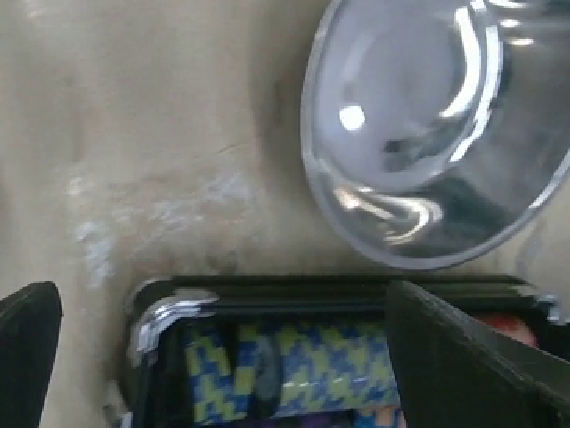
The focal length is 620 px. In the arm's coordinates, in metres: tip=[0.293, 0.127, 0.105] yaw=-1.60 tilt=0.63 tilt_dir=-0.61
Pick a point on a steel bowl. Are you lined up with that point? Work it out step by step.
Steel bowl: pixel (455, 83)
Spot straight below the gripper: (129, 188)
Offset right in the picture ~ 0.146 m
Offset up in the picture ~ 0.032 m
Picture right, in the arm's axes = (cos(yaw), sin(yaw)) = (cos(-1.60), sin(-1.60)) = (-0.029, -1.000)
Picture up, in the arm's axes = (-sin(yaw), cos(yaw)) = (1.000, -0.029)
Move = offset right * picture right + offset up * picture up = 0.146 * (-0.029, -1.000) + 0.032 * (1.000, -0.029) = (0.028, -0.147) m
Goal = tip + move = (0.293, 0.127) + (0.028, -0.147) = (0.321, -0.020) m
Distance to move = sqrt(0.028**2 + (-0.147)**2) = 0.150 m
Lined up (within 0.02 m)? 0.150 >= 0.02, so no
